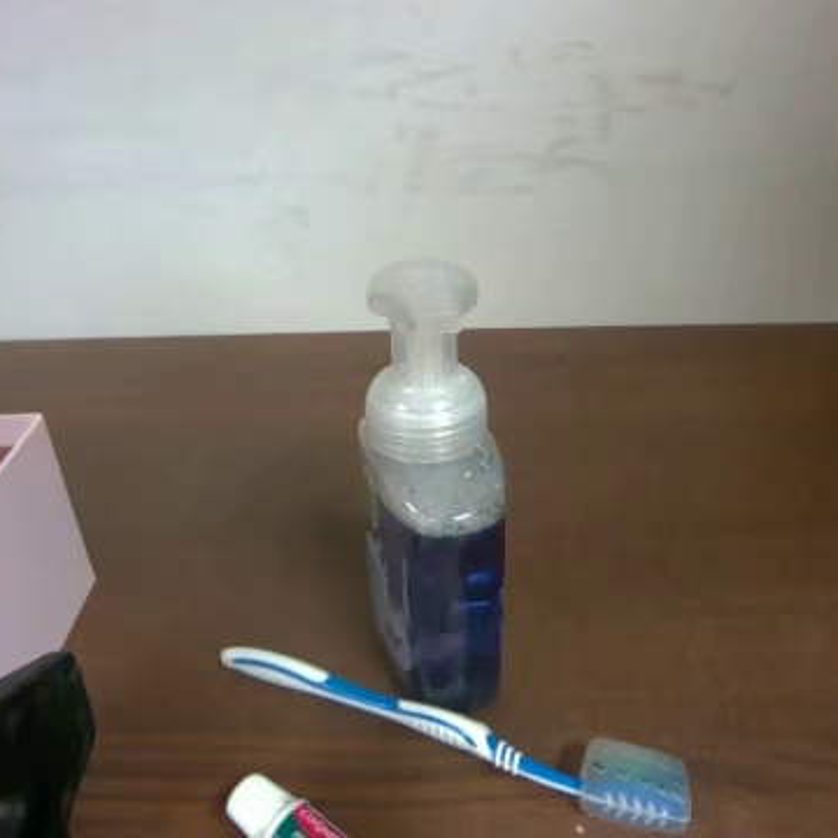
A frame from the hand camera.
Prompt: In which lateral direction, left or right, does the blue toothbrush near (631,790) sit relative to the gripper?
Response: right

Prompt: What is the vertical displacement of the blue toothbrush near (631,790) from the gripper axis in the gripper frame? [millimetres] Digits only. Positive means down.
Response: 146

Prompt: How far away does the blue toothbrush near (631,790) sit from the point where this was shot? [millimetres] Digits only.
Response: 250

